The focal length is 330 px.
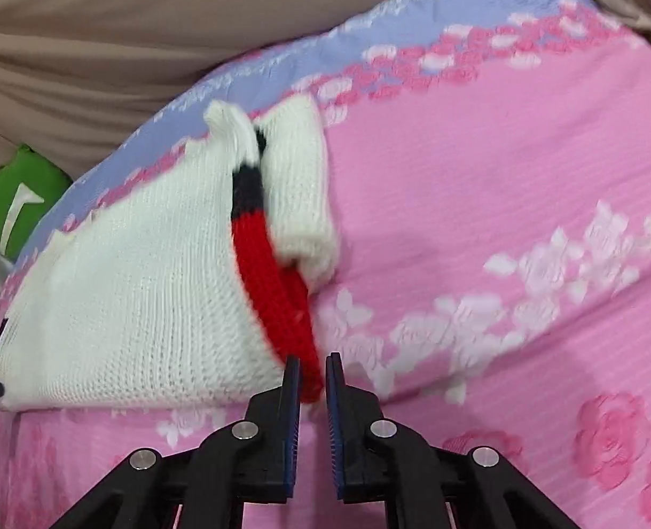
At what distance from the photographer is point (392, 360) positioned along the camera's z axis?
12.4 cm

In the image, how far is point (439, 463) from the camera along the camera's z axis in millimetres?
69

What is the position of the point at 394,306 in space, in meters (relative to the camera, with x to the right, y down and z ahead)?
(0.029, 0.018, 0.138)

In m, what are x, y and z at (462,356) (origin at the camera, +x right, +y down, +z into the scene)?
(0.052, 0.034, 0.114)

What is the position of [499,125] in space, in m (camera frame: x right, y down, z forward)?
(0.108, -0.088, 0.174)

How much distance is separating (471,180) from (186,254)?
18.9cm

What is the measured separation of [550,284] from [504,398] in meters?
0.049

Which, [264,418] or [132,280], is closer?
[264,418]

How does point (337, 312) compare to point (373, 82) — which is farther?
point (373, 82)

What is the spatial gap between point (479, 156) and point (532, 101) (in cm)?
7.5

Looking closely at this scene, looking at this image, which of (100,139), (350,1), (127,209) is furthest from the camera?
(100,139)

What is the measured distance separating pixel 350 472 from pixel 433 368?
0.198 ft

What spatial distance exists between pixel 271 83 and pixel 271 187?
0.877 ft

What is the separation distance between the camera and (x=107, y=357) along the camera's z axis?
19.8cm

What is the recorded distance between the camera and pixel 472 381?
10.8cm

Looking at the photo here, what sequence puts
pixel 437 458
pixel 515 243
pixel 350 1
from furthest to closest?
pixel 350 1 → pixel 515 243 → pixel 437 458

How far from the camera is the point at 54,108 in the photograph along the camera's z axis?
53.6 cm

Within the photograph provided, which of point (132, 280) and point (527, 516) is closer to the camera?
point (527, 516)

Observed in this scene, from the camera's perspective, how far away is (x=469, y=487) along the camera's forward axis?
0.195ft

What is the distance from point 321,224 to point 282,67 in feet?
1.129

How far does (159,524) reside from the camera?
0.170ft

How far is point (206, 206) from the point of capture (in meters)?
0.246

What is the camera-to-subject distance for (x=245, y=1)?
1.373 feet
